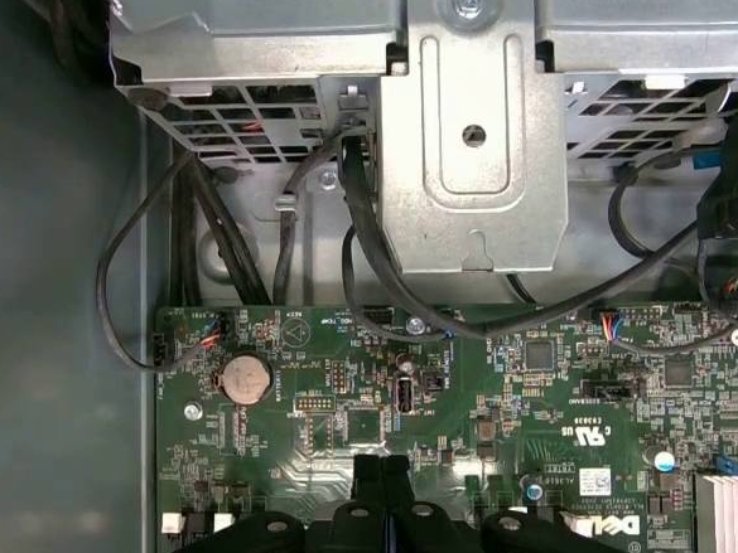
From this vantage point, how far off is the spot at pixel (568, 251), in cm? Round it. 23
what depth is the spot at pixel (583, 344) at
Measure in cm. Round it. 21
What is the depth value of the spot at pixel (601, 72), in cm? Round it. 14
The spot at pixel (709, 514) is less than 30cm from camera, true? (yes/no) Yes.
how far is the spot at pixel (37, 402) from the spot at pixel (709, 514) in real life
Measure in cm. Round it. 25
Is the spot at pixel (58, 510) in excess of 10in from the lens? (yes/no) No.
